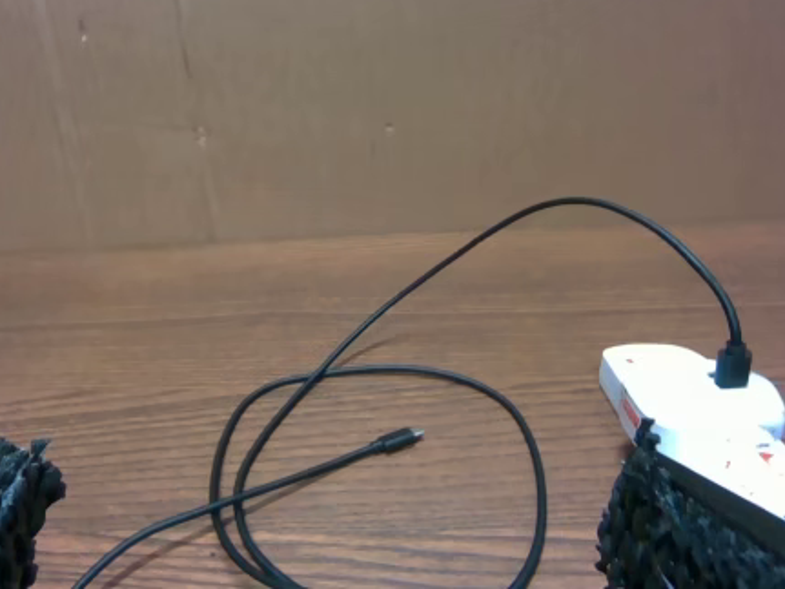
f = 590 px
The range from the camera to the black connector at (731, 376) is 11.1 inches.
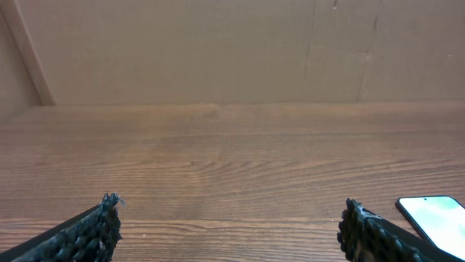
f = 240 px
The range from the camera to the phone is 11.4 inches.
